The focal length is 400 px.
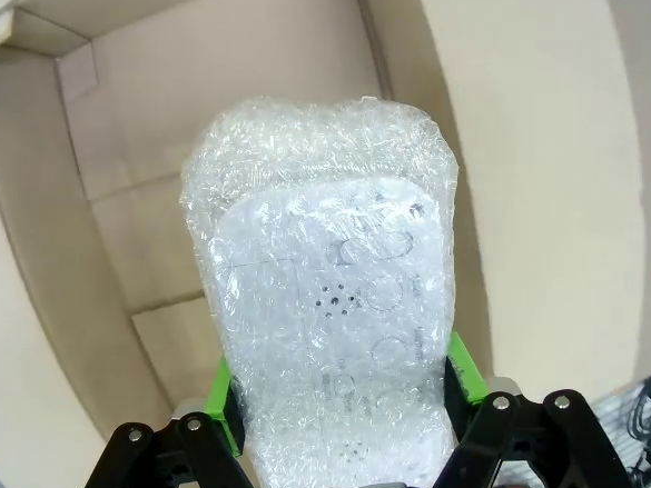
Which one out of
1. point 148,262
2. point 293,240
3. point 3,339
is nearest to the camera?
point 293,240

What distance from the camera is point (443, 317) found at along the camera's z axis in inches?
4.71

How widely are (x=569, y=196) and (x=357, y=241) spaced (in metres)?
0.148

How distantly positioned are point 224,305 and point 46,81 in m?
0.260

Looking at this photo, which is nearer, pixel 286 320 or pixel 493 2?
pixel 286 320

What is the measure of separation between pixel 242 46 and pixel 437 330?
236 mm

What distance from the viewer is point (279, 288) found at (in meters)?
0.111

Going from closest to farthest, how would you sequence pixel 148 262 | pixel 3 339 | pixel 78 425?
pixel 3 339
pixel 78 425
pixel 148 262

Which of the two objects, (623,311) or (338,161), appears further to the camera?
(623,311)

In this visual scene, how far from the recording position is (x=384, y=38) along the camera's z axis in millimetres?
237

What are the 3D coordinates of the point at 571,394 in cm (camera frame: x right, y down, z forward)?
(6.9, 4.2, 9.3)

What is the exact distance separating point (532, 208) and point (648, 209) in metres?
0.094

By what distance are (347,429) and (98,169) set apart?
0.264m

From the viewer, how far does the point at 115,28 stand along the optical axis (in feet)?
0.796

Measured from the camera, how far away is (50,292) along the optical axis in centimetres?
21.2

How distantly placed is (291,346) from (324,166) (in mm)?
53

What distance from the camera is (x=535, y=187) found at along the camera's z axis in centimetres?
18.7

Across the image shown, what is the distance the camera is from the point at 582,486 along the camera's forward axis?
0.064 metres

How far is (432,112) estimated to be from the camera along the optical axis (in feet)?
0.664

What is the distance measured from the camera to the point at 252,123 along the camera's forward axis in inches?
4.35

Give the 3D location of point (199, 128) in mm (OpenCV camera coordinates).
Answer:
(-90, -83, 271)

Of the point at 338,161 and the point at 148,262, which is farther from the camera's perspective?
the point at 148,262

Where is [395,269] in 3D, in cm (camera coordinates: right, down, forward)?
(2.0, 0.7, 11.2)
